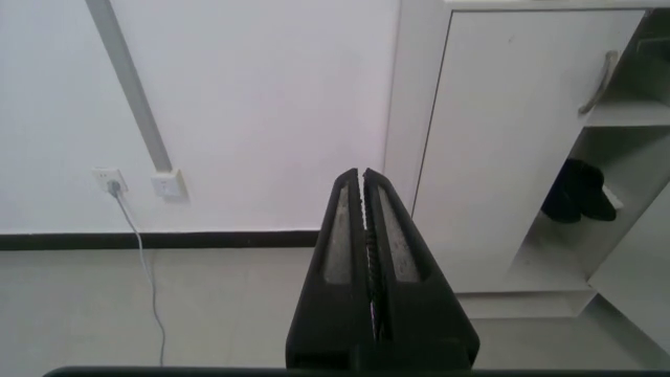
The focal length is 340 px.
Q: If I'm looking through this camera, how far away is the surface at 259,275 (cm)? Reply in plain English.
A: In this image, the depth of the surface at 259,275 is roughly 84.3 centimetres.
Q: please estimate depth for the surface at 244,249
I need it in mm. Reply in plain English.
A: From where the picture was taken, the surface at 244,249 is about 892 millimetres away.
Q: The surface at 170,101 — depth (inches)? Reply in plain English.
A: In camera coordinates, the surface at 170,101 has a depth of 25.5 inches.
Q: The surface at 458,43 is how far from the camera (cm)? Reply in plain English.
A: The camera is separated from the surface at 458,43 by 37.3 centimetres.
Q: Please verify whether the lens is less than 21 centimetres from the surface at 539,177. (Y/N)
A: N
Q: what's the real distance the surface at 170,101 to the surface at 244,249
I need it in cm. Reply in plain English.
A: From the surface at 170,101 to the surface at 244,249 it is 41.3 centimetres.
